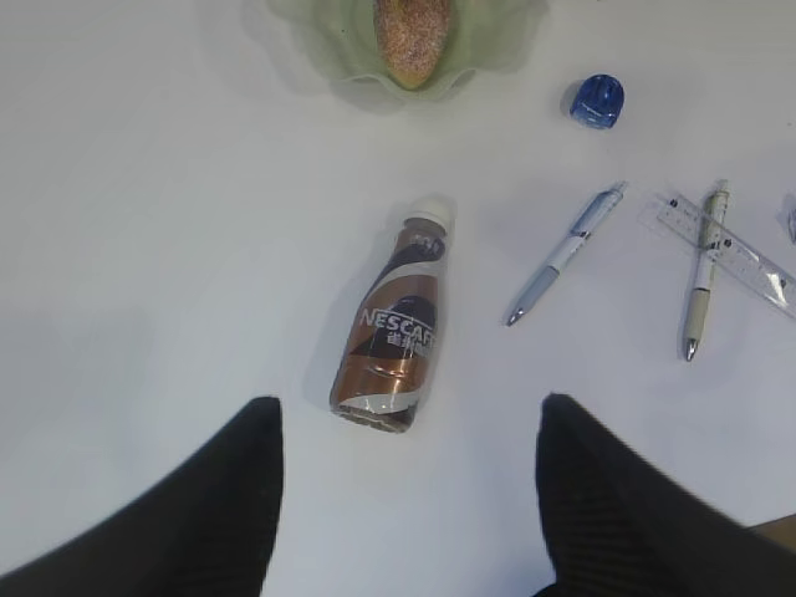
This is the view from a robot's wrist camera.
Given the gripper's current pointing direction, how far ahead of the fingertips is the bottle @ (394, 327) in inches?
About 10.1 inches, forward only.

Is the bottle @ (394, 327) left or right of the gripper, and by how much in inches?
Maybe 0.3 inches to the left.

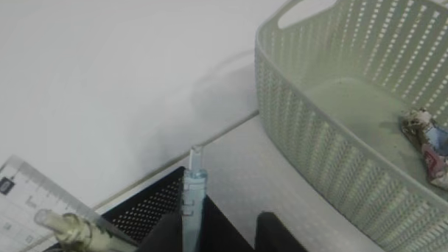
Given the gripper's current pointing direction, how far ahead of the fingertips is the ruler @ (17, 200) in inches?
About 0.2 inches, forward only.

Is the ruler @ (17, 200) left or right of the gripper, and by how much in inches?
Maybe 2.7 inches to the left.

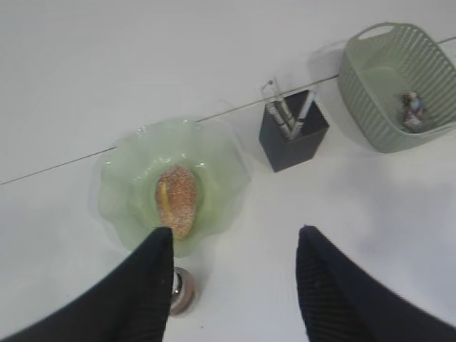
Given the gripper's current pointing direction, how far ahead of the fingertips is the pen holder @ (292, 139) in inches?
About 16.7 inches, forward only.

Is the pen holder @ (292, 139) left or right of the gripper, and by how much in inches?
Maybe 3.7 inches to the right.

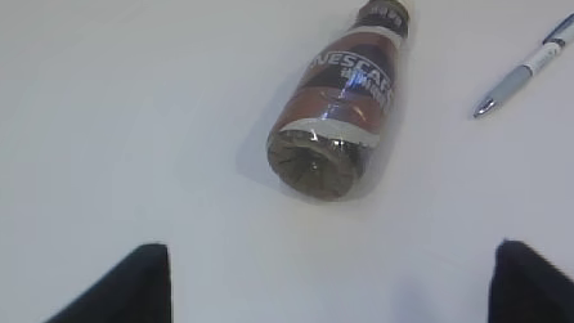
Given the gripper's current pointing direction, how far ahead of the fingertips is the bottle @ (341, 95) in inches?
About 9.0 inches, forward only.

Is the bottle @ (341, 95) left or right of the gripper, and by how much in inches?
Maybe 0.3 inches to the right.

